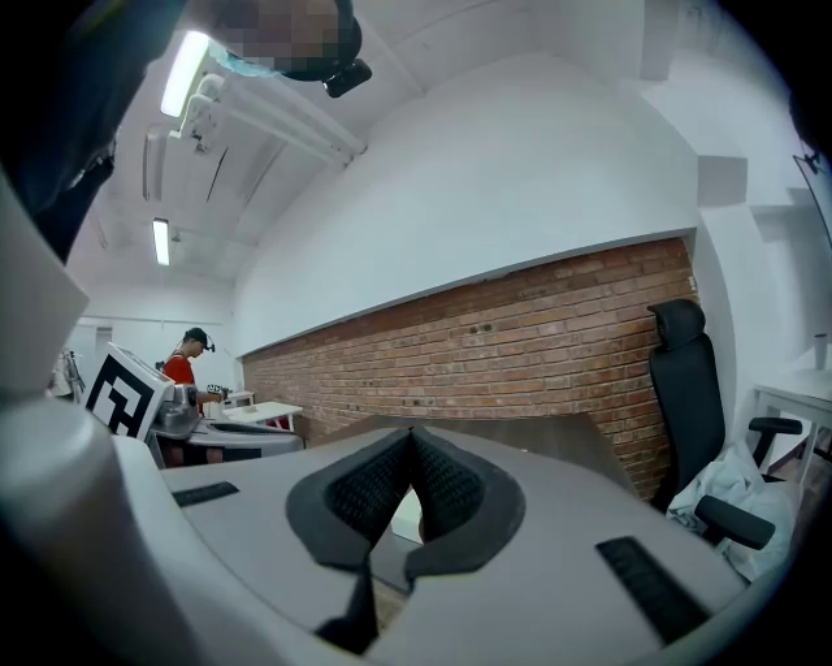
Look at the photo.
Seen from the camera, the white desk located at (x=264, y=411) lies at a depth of 1444 millimetres.
